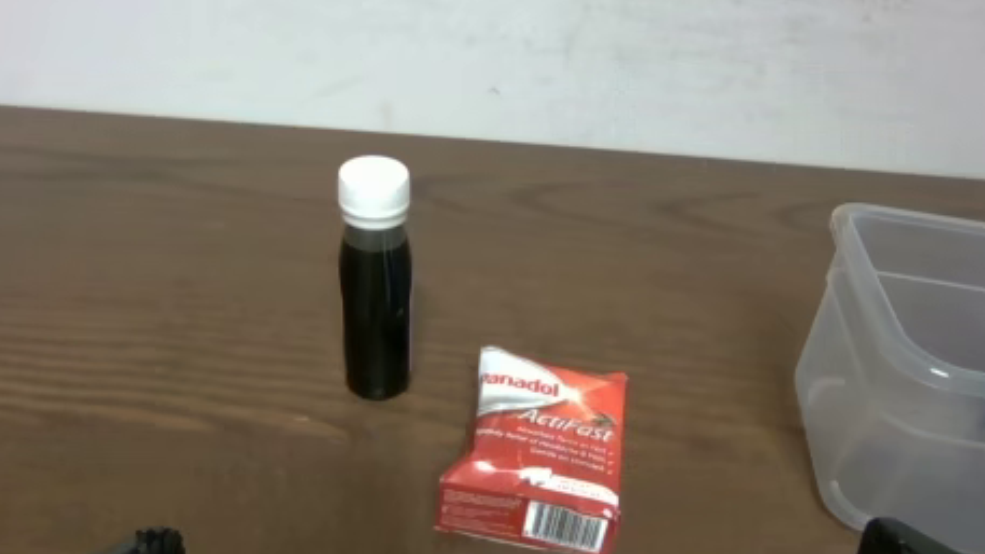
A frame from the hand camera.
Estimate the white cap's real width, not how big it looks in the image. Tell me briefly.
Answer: That'd be about 28 mm.
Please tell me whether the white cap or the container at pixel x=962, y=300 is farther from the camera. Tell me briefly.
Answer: Looks like the container.
